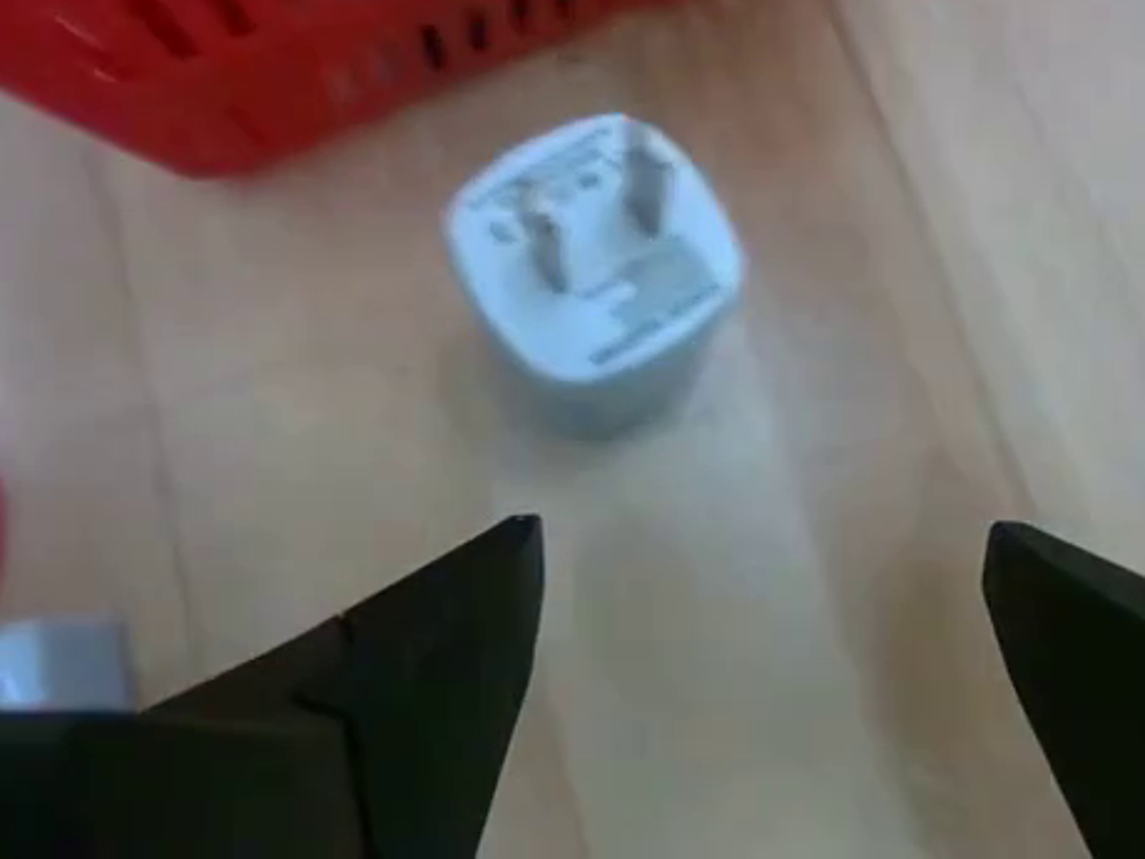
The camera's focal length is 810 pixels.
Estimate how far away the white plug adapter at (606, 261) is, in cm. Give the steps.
Physical span ≈ 3.0 cm
Edges: (499, 340), (708, 187)
Span in pixels = √((708 − 499)² + (340 − 187)²) = 259 px
Distance = focal length × physical span ÷ span in pixels = 810 × 3.0 ÷ 259 = 9.4 cm
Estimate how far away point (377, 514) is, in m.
0.12
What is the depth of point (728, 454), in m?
0.13
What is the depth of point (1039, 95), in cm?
14.5
